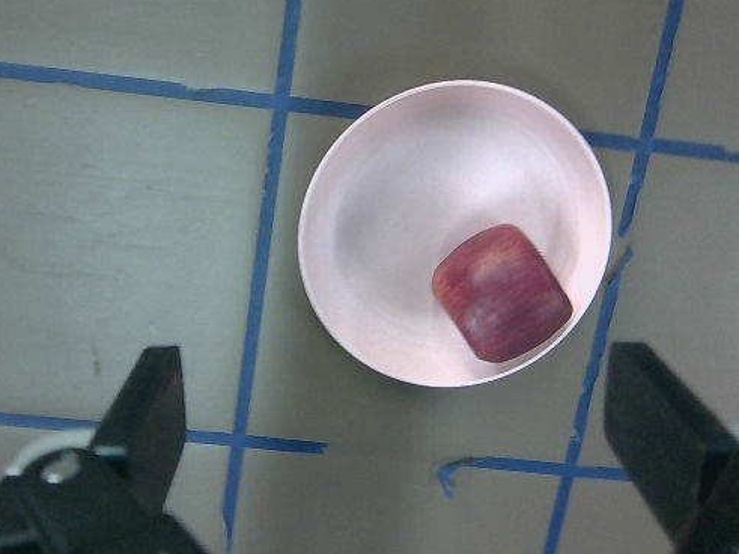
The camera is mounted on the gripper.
Is the bowl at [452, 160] at a distance of less than 70 centimeters from the tips of the gripper fingers? Return JSON.
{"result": true}

